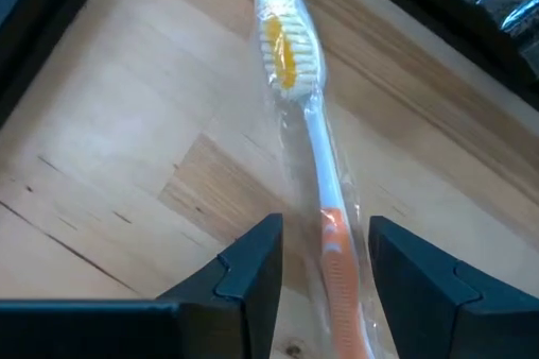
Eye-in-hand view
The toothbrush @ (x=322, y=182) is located 18 millimetres from the end effector's fingertips.
